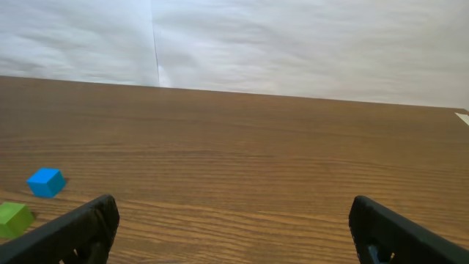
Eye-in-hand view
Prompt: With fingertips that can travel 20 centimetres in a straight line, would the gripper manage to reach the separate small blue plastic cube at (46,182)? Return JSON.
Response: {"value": false}

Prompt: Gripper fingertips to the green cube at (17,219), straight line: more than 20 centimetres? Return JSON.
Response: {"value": true}

